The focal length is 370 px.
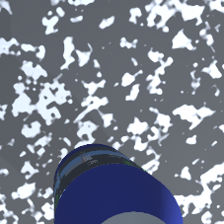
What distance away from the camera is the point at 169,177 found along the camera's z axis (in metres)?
0.225

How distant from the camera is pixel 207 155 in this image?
22.8cm

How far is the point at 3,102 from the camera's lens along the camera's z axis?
0.683 feet

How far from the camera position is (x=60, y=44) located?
213mm

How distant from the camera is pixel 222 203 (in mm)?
230

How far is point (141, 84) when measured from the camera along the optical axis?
0.220m
